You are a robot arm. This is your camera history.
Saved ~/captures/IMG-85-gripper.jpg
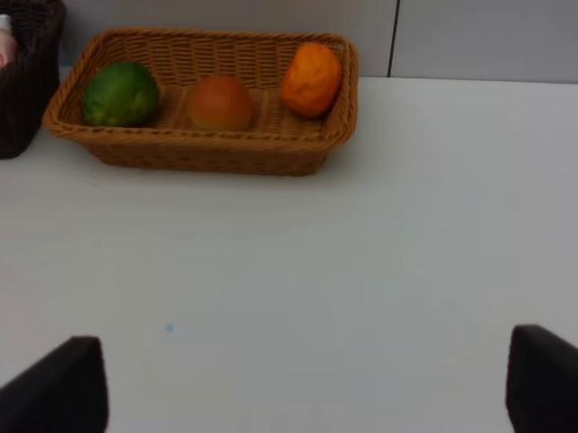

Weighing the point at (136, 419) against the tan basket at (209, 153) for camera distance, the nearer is the point at (136, 419).
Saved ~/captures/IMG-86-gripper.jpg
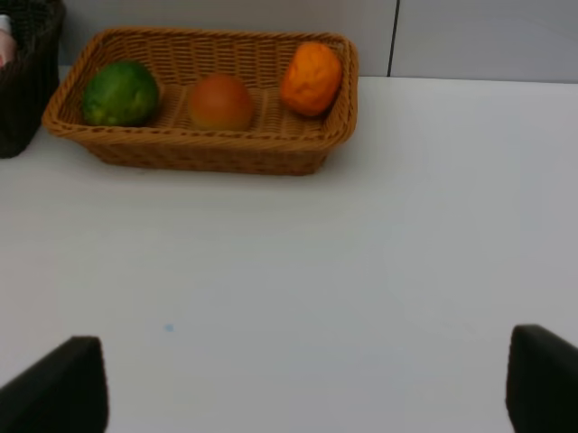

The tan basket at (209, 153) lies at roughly 0.525 meters from the camera.
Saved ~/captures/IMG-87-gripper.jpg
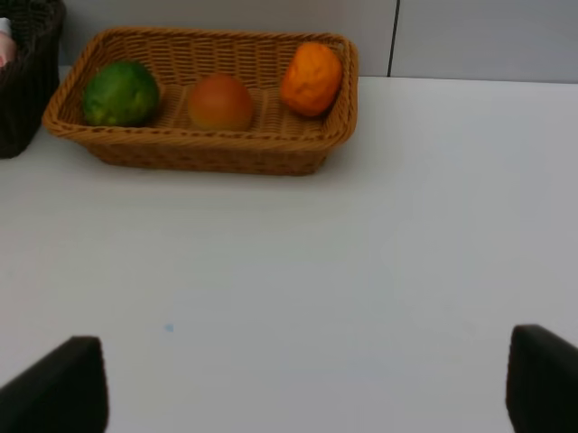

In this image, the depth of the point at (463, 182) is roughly 0.550 meters.
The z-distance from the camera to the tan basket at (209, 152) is 0.521 meters.
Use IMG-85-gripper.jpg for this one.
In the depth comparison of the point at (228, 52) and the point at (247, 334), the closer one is the point at (247, 334).
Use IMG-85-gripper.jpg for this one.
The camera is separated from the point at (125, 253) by 0.492 meters.
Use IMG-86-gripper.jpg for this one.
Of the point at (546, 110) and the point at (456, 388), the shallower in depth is the point at (456, 388).
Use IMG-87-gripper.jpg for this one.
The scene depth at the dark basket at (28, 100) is 0.574 meters.
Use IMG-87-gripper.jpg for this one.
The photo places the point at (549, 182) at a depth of 0.546 meters.
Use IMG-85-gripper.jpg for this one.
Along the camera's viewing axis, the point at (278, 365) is 0.411 meters out.
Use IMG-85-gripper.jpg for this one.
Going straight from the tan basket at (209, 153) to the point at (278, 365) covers 0.219 meters.
